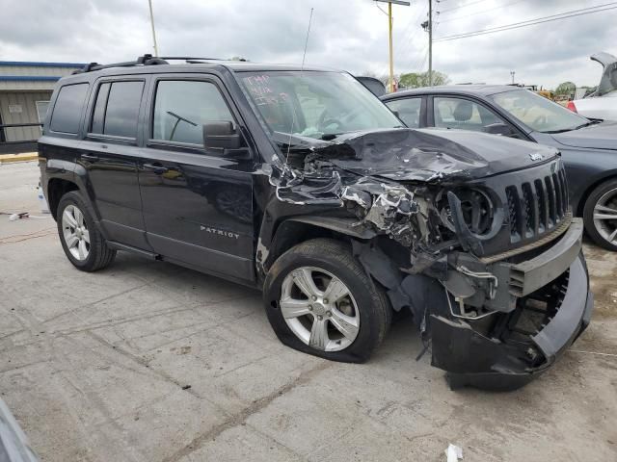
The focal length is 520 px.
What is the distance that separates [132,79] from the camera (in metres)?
4.60

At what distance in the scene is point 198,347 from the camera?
3785 mm

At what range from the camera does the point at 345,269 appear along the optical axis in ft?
10.5

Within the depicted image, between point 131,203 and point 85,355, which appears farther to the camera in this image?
point 131,203

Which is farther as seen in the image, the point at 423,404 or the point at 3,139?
the point at 3,139

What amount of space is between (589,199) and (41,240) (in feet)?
22.3

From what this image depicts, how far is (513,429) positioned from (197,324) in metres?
2.44

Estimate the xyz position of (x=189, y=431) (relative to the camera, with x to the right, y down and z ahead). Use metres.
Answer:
(-0.64, 1.09, 2.83)

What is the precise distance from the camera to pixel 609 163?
527 cm

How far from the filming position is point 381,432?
2.77 m

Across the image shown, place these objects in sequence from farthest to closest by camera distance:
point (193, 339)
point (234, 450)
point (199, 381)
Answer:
point (193, 339) → point (199, 381) → point (234, 450)

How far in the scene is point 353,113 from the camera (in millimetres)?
4281

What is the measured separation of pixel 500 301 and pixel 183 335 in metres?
2.35

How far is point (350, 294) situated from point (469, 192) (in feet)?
3.06

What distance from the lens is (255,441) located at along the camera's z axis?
274 centimetres

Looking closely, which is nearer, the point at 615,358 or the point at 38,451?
the point at 38,451

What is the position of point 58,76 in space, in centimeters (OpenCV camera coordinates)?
(-1273, -787, 2667)

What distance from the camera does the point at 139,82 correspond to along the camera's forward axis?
452 cm

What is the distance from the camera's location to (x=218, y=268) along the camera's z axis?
406 cm

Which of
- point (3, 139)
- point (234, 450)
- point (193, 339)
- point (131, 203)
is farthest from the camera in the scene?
point (3, 139)

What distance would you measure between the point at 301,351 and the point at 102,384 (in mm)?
1302

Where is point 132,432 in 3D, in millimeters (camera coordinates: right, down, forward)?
(-953, 1093, 2838)

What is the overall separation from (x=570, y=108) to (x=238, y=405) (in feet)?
23.4
